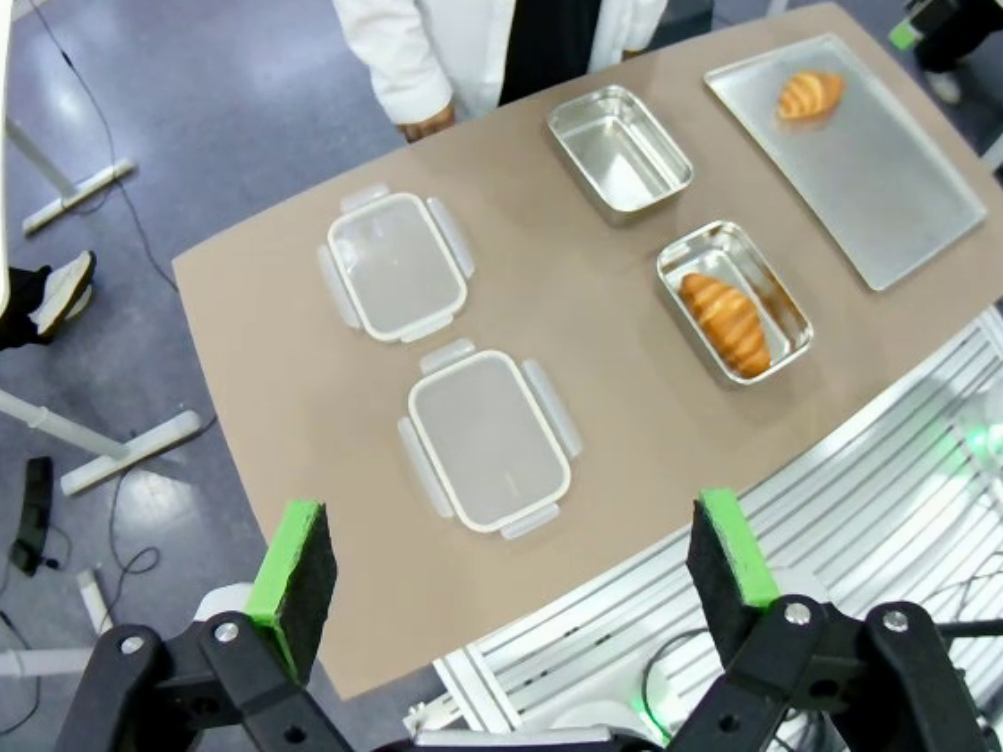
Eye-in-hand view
Input: The container at <629, 165> doesn't move. Which direction in the frame, up or down, does the croissant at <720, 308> have to travel to reach it?
Output: Up
Input: What displacement of the tray at <876, 179>, in camera-frame left/right, up/down and forward/back, would make it coincide with the croissant at <720, 308>?
Output: Left: 30.3 centimeters, down: 20.0 centimeters, back: 12.6 centimeters
Input: For a robot that picked up the tray at <876, 179>, which way would it carry it to reach the container at <629, 165>, left or right in the frame?
Output: Left
